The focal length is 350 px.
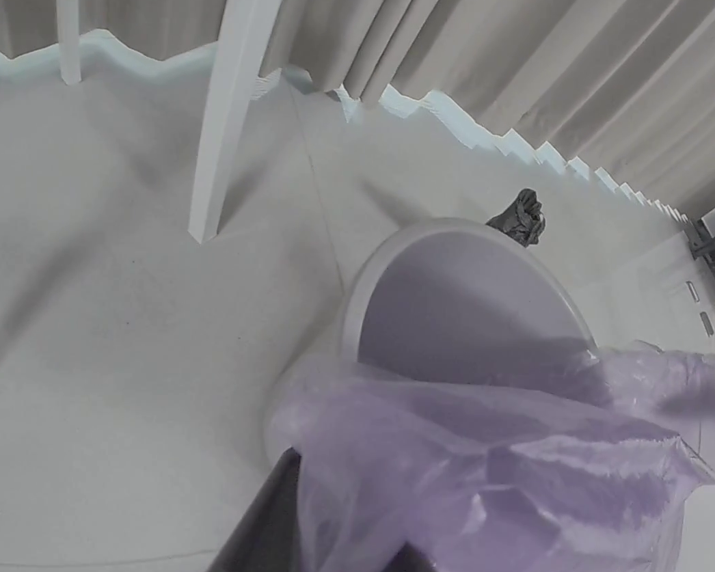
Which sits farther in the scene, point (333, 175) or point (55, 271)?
point (333, 175)

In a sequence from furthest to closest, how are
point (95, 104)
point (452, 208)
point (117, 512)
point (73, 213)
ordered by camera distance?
point (452, 208), point (95, 104), point (73, 213), point (117, 512)

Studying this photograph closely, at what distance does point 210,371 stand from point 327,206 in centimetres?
29.4

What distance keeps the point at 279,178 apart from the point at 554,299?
0.398m

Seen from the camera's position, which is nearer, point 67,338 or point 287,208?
point 67,338

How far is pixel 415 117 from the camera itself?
0.777 metres

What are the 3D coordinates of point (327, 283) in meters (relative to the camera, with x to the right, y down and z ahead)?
(-0.038, -0.003, 0.459)

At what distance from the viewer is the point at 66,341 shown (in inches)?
11.02

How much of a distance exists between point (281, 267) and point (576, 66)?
888mm

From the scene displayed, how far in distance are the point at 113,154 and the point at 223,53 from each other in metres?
0.295

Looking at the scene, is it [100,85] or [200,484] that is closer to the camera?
[200,484]

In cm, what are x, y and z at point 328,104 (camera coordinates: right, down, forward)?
(-5.1, -35.8, 64.6)

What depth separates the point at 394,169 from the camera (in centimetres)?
64.0

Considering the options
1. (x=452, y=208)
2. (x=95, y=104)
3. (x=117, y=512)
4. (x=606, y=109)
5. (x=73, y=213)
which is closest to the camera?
(x=117, y=512)

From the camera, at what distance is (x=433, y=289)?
0.955 feet

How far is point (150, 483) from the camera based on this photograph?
10.58 inches

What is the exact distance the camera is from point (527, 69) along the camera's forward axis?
685 millimetres

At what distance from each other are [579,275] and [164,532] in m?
0.923

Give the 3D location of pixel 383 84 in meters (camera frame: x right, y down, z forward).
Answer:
(0.059, -0.384, 0.618)

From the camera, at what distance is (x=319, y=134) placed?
58.9 cm

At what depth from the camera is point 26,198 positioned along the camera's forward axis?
305 millimetres

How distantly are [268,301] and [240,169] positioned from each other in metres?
0.211

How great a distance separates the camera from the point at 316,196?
20.44 inches
